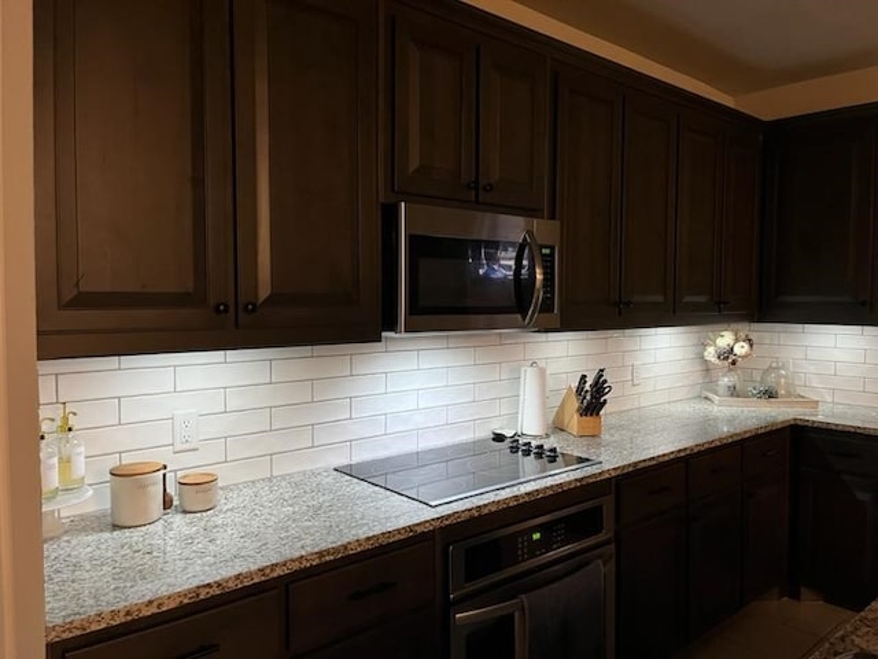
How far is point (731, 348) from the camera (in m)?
3.59
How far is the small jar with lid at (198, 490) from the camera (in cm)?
174.3
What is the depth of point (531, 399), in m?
2.65
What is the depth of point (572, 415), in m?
2.73
